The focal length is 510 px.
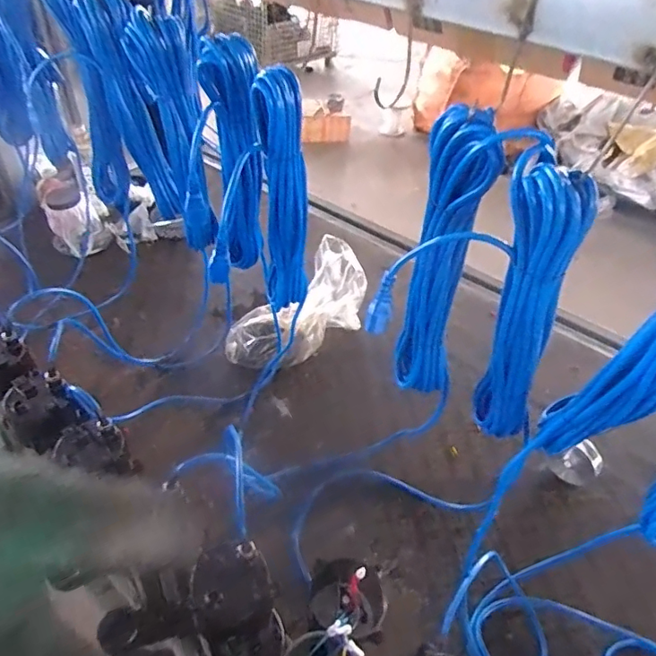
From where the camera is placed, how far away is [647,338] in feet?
1.352

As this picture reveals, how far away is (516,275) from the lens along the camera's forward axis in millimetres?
462

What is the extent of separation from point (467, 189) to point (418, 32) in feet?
0.743

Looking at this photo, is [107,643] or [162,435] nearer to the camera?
[107,643]

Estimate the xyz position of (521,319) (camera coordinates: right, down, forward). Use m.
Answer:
(0.187, -0.008, 0.491)

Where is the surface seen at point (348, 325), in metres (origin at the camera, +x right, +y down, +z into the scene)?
(0.048, -0.005, 1.213)

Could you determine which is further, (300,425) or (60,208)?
(60,208)

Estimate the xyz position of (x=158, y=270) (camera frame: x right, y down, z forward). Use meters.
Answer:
(-0.504, -0.172, 1.503)

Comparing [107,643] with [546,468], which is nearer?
[107,643]

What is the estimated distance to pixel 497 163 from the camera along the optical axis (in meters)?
0.449

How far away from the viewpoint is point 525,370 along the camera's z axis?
540mm

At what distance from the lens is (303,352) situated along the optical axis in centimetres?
112.3

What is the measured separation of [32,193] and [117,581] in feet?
4.198

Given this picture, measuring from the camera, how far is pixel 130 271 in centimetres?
150.2

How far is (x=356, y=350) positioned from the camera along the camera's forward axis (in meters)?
1.171

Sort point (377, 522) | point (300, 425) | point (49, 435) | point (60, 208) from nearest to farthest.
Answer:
point (49, 435)
point (377, 522)
point (300, 425)
point (60, 208)

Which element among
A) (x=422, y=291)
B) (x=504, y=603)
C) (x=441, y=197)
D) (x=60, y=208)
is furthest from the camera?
(x=60, y=208)

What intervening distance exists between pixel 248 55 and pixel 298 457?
2.141 feet

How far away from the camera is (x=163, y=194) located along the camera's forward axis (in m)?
0.986

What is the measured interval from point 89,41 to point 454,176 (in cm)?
63.4

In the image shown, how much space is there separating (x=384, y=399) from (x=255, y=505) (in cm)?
36.9

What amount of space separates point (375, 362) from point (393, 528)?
37.9 centimetres

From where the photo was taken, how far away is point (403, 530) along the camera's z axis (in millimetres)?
877
